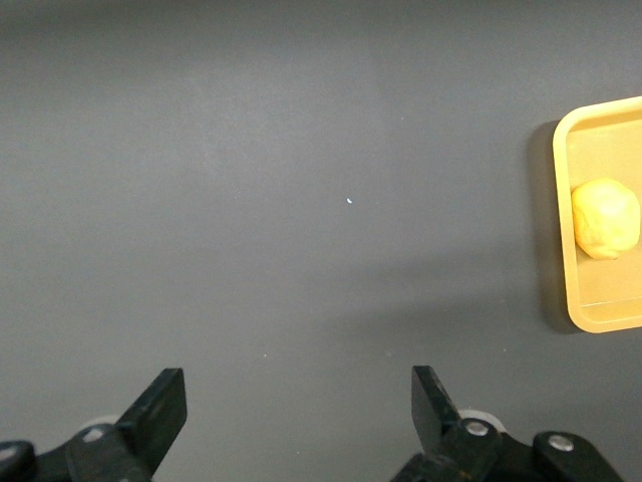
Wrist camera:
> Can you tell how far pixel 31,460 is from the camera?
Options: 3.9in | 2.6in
3.9in
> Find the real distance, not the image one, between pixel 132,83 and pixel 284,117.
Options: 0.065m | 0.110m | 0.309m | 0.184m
0.184m
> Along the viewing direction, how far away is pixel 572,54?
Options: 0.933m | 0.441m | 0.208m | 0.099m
0.441m
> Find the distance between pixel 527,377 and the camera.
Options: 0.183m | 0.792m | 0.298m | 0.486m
0.486m
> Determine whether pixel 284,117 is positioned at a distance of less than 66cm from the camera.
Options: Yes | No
Yes
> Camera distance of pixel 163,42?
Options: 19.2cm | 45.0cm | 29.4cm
45.0cm
